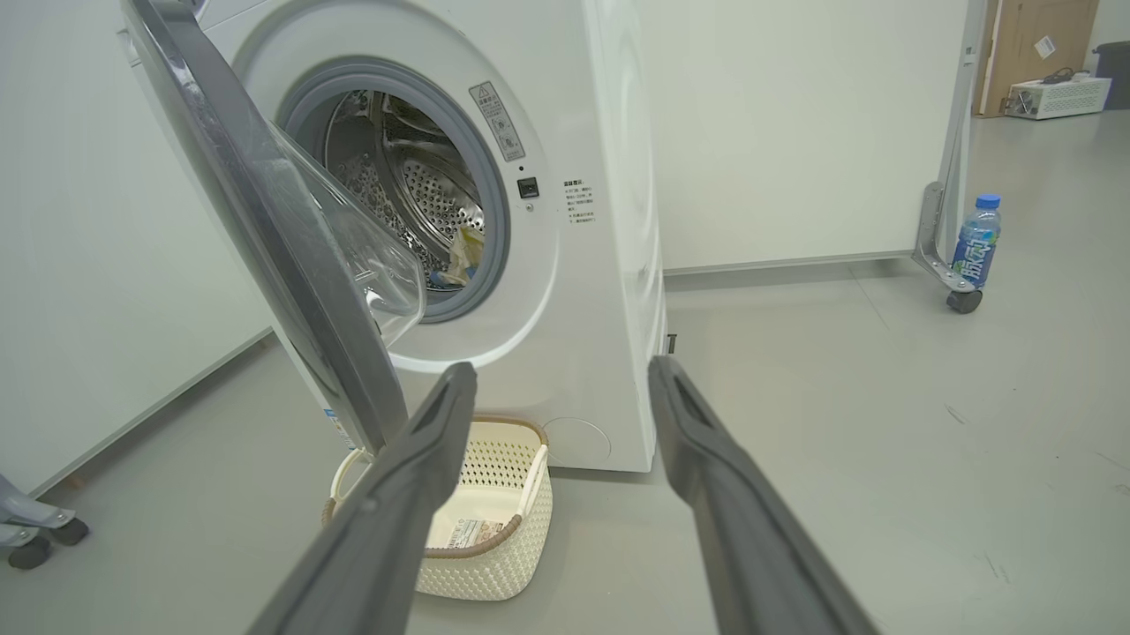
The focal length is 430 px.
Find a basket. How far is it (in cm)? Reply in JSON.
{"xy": [488, 519], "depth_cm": 65.9}
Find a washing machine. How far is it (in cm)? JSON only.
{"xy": [461, 104], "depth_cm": 45.4}
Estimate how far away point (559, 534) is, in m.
0.613
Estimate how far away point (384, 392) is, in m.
0.314
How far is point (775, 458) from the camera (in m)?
0.647
